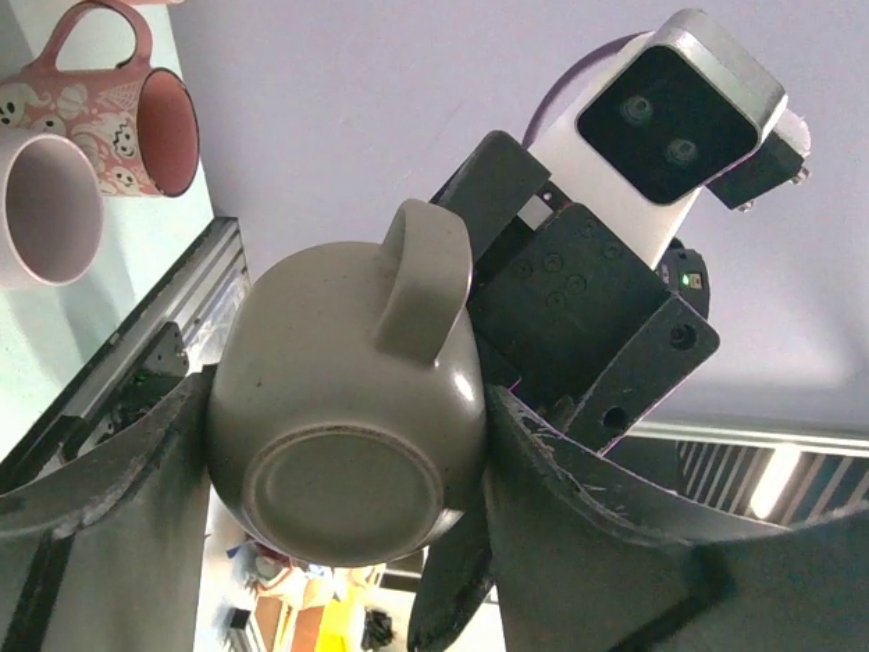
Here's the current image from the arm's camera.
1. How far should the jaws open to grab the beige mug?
53 mm
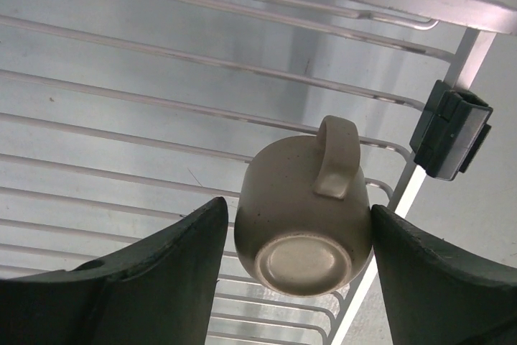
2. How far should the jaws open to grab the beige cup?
57 mm
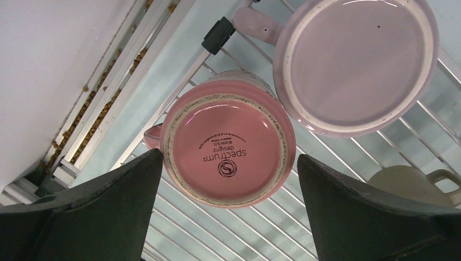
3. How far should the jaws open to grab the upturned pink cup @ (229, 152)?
81 mm
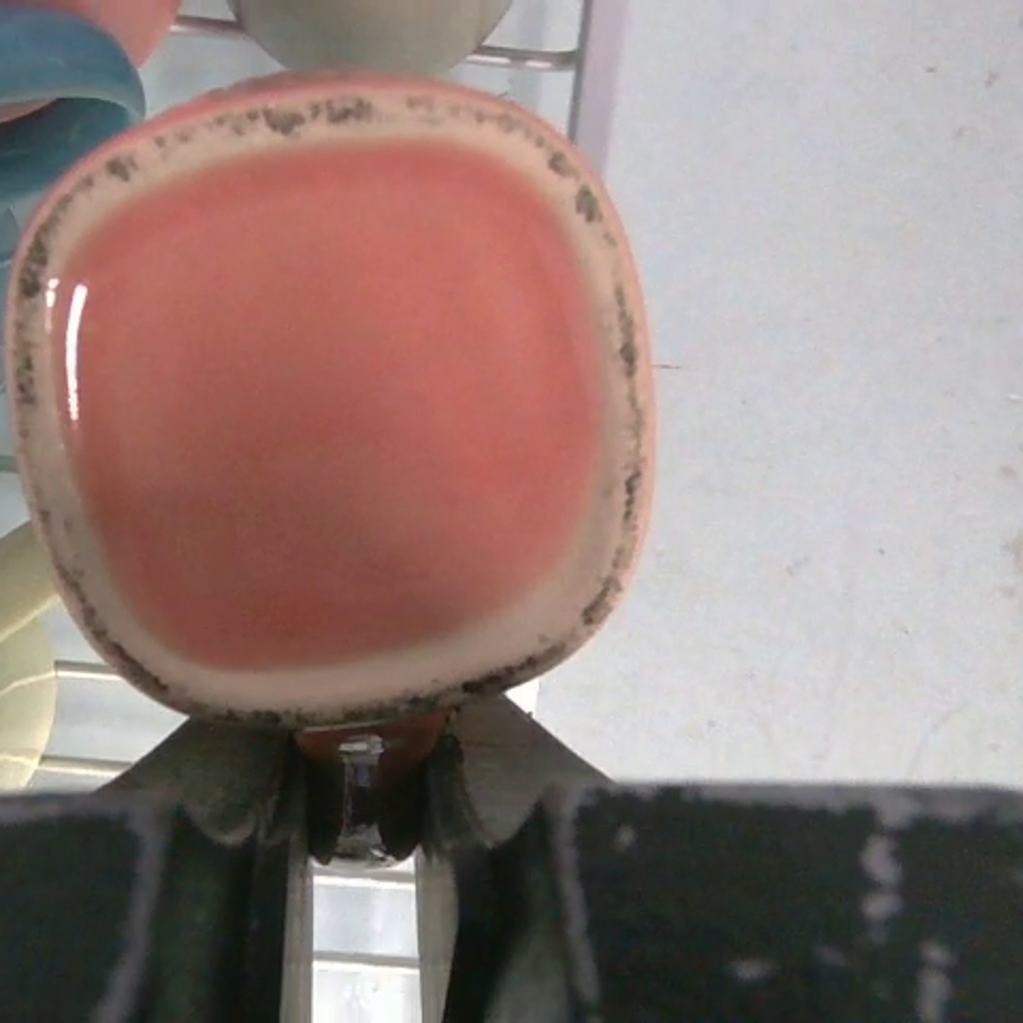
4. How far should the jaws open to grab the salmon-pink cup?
55 mm
